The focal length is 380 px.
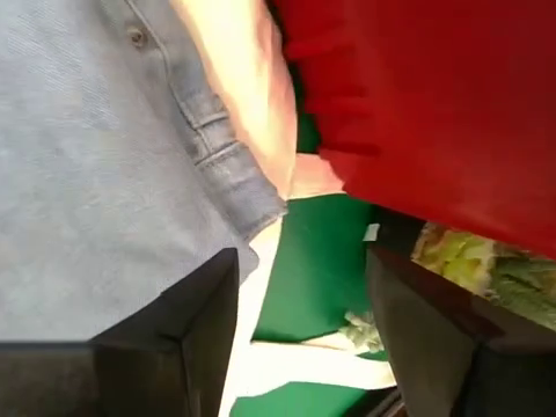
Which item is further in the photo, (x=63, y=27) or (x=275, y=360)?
(x=275, y=360)

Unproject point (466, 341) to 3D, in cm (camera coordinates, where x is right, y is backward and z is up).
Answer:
(3.1, -6.2, -2.2)

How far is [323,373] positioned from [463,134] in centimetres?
20.9

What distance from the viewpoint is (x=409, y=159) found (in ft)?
0.60

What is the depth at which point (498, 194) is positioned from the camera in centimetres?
15.4

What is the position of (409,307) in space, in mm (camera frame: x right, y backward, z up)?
(28, -81, -21)

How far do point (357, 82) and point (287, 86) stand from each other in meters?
0.04

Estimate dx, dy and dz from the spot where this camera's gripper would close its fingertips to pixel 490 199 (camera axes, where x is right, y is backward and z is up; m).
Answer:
(0.081, -0.049, 0.023)

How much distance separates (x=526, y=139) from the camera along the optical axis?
0.13 m

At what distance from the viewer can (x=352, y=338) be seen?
0.933 feet

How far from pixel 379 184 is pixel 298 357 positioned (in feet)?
0.46

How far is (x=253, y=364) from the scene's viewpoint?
247 millimetres

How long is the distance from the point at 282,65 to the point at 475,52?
0.303ft

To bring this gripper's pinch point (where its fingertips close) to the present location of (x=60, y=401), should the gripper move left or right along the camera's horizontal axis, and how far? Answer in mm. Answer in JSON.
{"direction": "left", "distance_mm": 28}

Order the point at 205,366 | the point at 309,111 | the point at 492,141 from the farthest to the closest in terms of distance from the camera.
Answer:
1. the point at 309,111
2. the point at 492,141
3. the point at 205,366

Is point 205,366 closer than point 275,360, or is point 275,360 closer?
point 205,366

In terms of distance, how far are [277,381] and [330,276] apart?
0.08m

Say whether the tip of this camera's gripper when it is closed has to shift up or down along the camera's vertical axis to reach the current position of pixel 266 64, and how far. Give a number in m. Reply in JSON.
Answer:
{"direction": "up", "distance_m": 0.088}

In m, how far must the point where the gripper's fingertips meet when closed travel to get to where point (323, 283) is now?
0.16

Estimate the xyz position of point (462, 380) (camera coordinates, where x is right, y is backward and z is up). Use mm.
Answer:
(31, -64, -29)

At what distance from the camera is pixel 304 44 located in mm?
186

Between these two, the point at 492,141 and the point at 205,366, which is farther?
the point at 492,141

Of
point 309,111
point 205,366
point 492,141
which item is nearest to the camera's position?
point 205,366

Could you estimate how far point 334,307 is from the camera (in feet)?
0.91

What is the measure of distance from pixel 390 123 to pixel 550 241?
0.264 ft

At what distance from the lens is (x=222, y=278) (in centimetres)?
8.3

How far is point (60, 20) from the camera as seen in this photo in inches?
5.65
